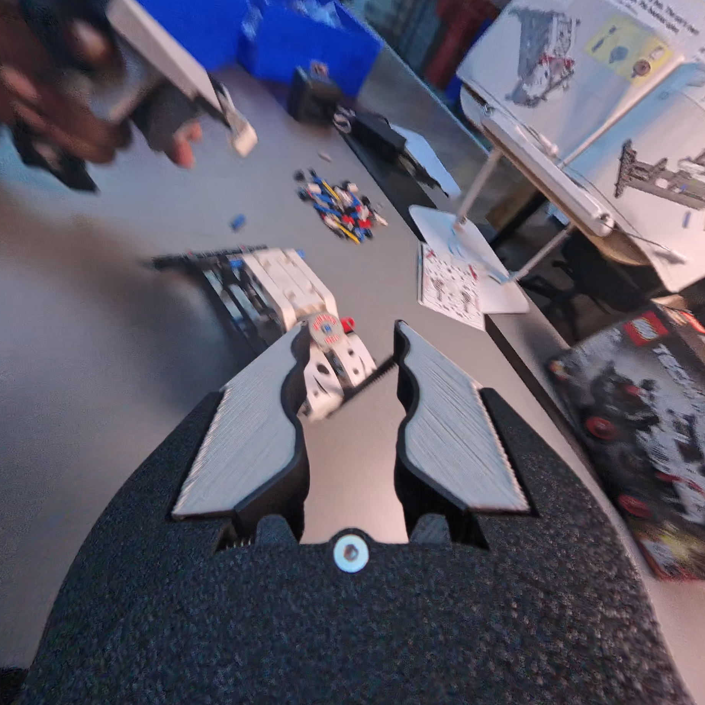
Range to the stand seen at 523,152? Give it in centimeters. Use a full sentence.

The stand seen at 523,152 appears at a camera distance of 36.4 cm.

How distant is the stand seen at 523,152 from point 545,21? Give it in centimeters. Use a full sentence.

The direct distance between point 545,21 and the stand seen at 523,152 works out to 13.8 cm.

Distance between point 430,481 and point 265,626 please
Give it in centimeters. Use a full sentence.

In the real scene, point 430,481 and point 265,626 are separated by 3.9 cm, point to point.

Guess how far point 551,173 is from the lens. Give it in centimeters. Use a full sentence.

The distance from the camera to point 551,173 comes out to 34.6 cm.

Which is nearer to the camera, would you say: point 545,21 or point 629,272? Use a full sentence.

Of point 545,21 and point 629,272, the one in front from the camera's view is point 545,21.

